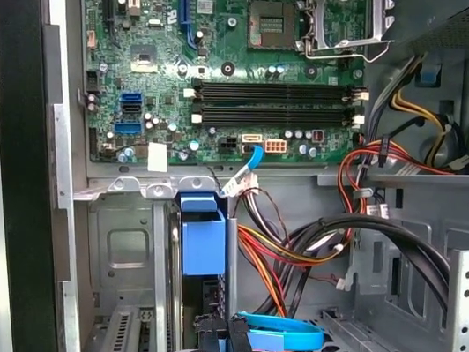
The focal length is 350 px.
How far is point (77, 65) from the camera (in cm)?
27.1
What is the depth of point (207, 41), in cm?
29.7
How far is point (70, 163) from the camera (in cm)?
15.0
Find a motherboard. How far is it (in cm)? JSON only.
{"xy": [204, 74], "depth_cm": 29.9}
